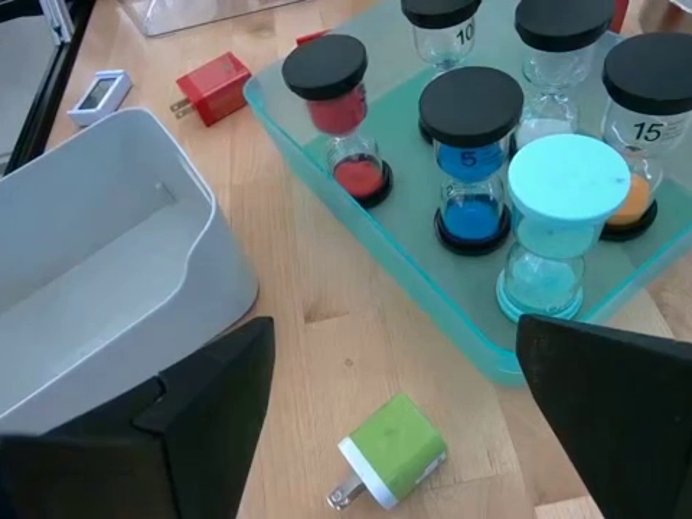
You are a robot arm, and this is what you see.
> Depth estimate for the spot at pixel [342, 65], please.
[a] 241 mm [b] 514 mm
[a]
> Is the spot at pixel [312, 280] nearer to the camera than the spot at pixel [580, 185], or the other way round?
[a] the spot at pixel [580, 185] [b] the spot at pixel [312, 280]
[a]
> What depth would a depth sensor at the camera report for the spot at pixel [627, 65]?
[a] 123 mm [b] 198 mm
[b]
